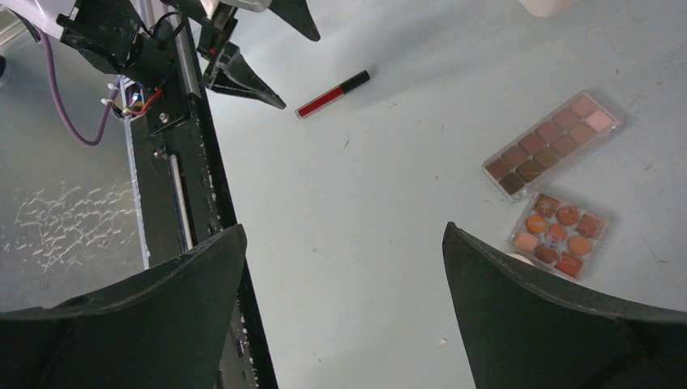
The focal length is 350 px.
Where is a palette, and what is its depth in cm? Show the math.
Pixel: (580, 123)
Edges: (496, 186), (604, 107)
Size in the image = √((604 - 496)² + (186 - 107)²) = 134 px
Physical size ≈ 13.4 cm
Distance = focal length × physical size / size in the image = 350 × 13.4 / 134 = 35.0 cm
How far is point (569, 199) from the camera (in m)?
0.342
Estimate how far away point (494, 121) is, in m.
0.382
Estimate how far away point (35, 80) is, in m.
0.648
